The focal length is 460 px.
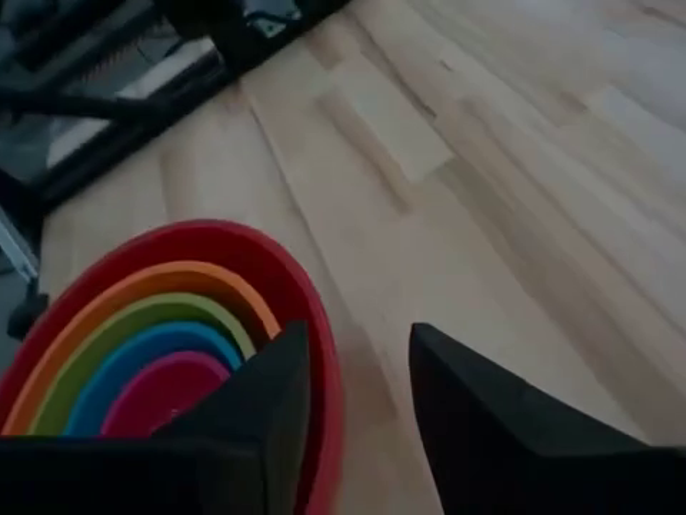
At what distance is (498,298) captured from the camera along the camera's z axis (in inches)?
12.48

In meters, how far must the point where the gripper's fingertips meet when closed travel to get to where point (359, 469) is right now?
0.219

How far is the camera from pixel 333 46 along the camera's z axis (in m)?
0.540

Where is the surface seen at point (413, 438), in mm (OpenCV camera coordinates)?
(44, 114, 293)

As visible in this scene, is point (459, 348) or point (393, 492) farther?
point (393, 492)

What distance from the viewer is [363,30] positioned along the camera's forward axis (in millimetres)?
533

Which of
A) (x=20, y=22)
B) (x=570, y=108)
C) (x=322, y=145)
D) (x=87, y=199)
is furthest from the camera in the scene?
(x=20, y=22)

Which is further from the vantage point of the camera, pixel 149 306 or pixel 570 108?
pixel 570 108

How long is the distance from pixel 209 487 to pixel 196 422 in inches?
0.84

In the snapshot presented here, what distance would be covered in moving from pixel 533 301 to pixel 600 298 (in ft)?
0.124

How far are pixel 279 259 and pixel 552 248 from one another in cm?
18.6

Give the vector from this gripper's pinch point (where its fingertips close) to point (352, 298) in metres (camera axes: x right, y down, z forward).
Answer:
(0.003, 0.013, 0.251)

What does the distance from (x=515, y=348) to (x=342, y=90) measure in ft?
1.062

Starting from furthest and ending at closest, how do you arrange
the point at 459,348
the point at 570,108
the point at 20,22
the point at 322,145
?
the point at 20,22 > the point at 322,145 > the point at 570,108 > the point at 459,348

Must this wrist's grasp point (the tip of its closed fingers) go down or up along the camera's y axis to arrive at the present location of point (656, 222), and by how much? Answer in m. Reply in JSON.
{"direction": "up", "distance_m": 0.041}

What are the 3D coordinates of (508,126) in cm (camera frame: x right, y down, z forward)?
(13.4, -10.6, 38.5)

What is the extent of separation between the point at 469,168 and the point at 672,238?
0.144m

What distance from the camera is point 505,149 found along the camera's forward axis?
375 mm

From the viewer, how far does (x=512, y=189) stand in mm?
354

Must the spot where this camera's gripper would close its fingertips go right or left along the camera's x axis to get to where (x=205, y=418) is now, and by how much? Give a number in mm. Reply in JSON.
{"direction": "left", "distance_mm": 22}

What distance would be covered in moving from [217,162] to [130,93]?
0.784 feet

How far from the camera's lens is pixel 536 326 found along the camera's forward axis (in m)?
0.299

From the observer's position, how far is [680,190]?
1.007ft

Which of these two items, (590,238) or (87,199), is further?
(87,199)

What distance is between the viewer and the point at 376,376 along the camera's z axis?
321mm

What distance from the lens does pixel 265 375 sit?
0.245 ft

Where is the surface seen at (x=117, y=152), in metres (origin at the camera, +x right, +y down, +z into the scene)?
(-0.299, -0.140, 0.594)
